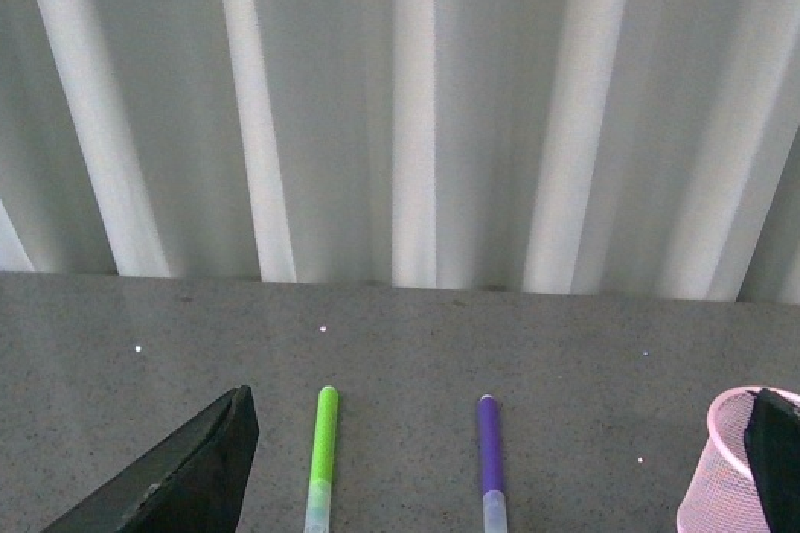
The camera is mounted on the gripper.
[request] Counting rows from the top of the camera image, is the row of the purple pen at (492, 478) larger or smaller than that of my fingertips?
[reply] The row number is larger for the purple pen at (492, 478).
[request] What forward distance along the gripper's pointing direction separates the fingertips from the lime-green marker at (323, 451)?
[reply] Roughly 248 mm.
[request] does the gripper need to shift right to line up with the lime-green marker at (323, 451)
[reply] Nope.
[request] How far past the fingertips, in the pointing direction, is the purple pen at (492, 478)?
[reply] About 229 mm, forward only.
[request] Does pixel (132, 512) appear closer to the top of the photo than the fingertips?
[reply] Nope.
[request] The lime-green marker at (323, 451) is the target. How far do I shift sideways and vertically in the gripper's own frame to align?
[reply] It's 94 mm to the left and 259 mm down in the gripper's frame.
